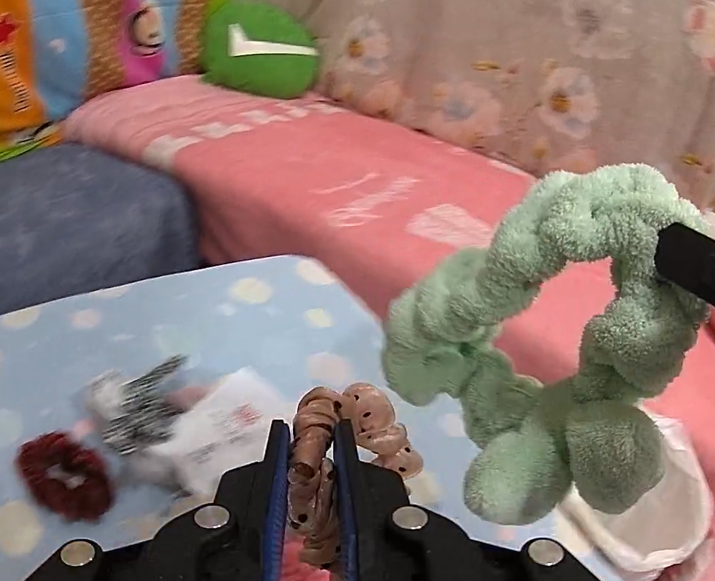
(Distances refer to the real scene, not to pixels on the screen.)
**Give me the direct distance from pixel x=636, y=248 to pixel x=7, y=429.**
17.6 inches.

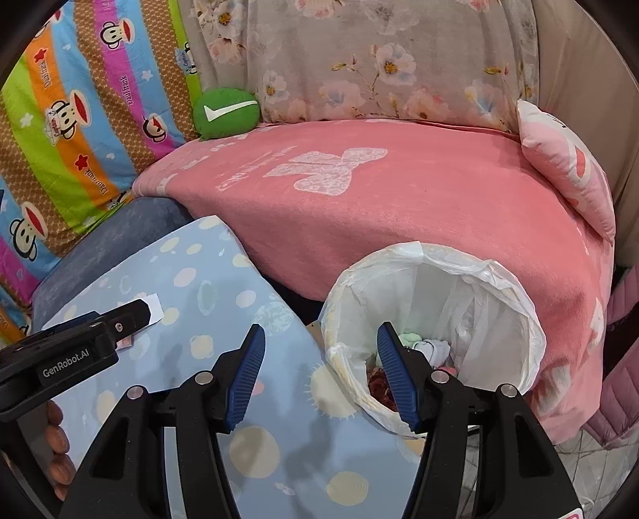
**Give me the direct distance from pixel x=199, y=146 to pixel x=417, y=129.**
37.1 inches.

